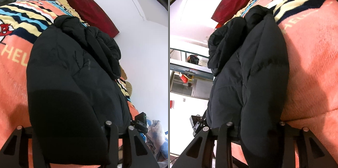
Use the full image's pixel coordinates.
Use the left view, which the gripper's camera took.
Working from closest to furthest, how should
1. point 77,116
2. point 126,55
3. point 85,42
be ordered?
point 77,116 → point 85,42 → point 126,55

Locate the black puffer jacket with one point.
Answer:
[70,72]

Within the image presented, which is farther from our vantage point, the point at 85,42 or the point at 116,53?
the point at 116,53

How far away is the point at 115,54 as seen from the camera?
0.974ft

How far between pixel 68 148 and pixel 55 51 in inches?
5.72

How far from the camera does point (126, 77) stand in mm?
1155

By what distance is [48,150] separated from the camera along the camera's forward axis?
1.31 inches

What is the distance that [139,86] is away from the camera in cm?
94.6

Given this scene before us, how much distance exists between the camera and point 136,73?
3.431ft

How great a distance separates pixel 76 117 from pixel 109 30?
2.046 meters

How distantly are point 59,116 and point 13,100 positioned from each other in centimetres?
8.1

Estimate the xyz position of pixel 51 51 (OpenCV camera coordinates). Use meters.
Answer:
(-0.056, -0.058, 0.123)

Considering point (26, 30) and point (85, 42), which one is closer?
point (26, 30)

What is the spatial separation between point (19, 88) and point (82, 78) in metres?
0.109

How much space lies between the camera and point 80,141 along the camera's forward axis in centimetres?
4.5

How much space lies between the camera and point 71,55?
0.159 m

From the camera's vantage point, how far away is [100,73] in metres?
0.201

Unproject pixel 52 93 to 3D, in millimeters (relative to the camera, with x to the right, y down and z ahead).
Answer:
(-31, 9, 73)
